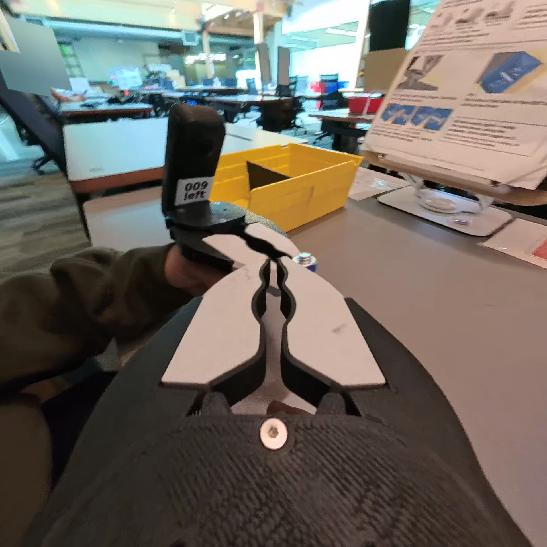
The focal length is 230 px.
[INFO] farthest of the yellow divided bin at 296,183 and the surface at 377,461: the yellow divided bin at 296,183
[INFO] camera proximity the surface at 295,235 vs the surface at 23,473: the surface at 23,473
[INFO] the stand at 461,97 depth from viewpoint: 0.373 m
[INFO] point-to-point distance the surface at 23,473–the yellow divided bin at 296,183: 0.416 m
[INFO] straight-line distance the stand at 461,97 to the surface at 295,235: 0.346 m
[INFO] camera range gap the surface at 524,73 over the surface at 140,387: 0.262 m
